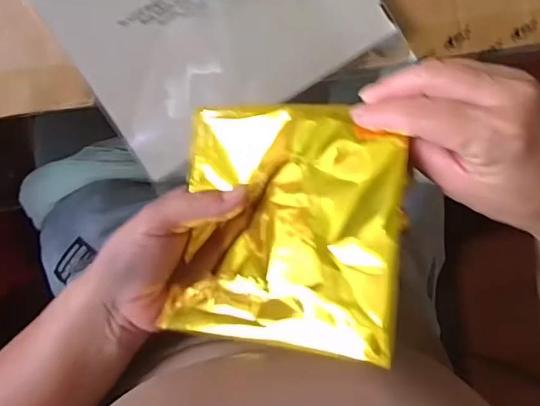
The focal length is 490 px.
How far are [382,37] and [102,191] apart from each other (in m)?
0.333

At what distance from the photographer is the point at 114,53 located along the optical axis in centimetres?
32.1

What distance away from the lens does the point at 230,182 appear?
304 mm

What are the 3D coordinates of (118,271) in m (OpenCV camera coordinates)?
(-0.085, 0.037, 0.299)

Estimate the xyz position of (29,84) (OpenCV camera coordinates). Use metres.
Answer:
(-0.152, -0.078, 0.327)

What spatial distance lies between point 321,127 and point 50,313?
0.198 metres

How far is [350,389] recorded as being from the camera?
24.6 centimetres

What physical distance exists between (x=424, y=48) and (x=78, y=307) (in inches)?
11.02

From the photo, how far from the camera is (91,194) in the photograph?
1.703ft

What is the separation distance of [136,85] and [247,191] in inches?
4.23

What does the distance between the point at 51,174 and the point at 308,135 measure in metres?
0.383

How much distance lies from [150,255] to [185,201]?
38 millimetres

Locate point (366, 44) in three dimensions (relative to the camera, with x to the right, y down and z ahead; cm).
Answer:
(6.7, -11.0, 32.0)

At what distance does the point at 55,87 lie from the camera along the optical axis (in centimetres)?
32.9

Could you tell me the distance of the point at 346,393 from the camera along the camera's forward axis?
24.5 cm

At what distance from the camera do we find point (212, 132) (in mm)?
307

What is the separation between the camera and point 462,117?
0.707 ft

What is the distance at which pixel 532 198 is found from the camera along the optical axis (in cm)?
22.5
